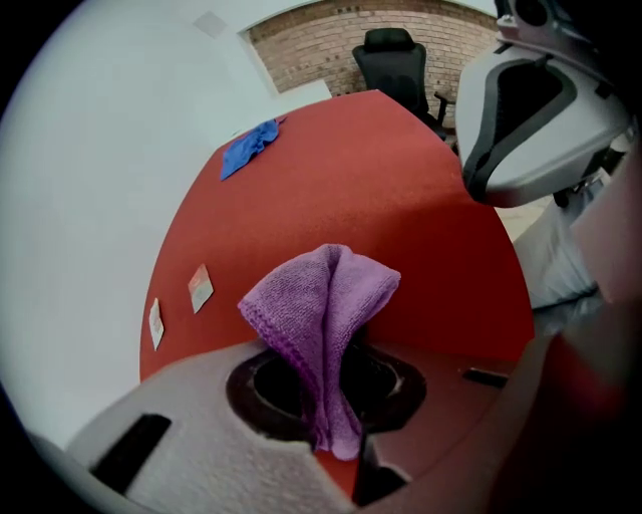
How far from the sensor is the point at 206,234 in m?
0.280

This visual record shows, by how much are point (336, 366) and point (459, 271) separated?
0.148m

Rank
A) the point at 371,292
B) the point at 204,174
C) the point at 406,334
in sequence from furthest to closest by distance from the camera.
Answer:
the point at 204,174
the point at 406,334
the point at 371,292

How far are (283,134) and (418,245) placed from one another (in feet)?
1.578

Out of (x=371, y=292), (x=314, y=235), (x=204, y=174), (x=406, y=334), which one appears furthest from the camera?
(x=204, y=174)

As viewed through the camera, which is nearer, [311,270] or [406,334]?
[311,270]

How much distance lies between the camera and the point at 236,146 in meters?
0.459

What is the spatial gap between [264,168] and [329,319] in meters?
0.361

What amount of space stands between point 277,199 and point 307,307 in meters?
0.221

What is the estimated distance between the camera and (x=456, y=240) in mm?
134

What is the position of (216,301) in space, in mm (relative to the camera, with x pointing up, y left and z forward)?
(-70, 161, 199)

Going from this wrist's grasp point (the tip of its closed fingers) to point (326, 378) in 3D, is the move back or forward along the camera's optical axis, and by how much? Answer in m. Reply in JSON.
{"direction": "back", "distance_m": 0.041}

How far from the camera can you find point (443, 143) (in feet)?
0.640

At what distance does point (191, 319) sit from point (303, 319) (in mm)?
264

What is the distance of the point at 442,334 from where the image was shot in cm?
10.7

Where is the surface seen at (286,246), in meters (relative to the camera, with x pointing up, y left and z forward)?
(0.013, 0.047, 0.198)

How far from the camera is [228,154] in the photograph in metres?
0.435

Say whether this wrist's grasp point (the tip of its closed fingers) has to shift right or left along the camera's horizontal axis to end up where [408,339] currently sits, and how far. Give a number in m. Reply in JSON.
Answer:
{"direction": "right", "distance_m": 0.071}

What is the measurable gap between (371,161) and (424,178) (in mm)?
90

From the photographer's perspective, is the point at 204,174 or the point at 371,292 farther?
the point at 204,174

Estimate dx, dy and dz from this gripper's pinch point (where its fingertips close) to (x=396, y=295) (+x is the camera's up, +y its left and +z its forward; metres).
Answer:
(0.015, -0.064, 0.025)

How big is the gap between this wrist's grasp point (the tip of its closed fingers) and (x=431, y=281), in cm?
10.6

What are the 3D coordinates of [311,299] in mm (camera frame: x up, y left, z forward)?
(-24, 6, 82)

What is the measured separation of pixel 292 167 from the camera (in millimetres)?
277

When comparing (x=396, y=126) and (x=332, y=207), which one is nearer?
(x=332, y=207)

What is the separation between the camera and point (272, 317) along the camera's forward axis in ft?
0.210

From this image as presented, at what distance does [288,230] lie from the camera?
0.684ft
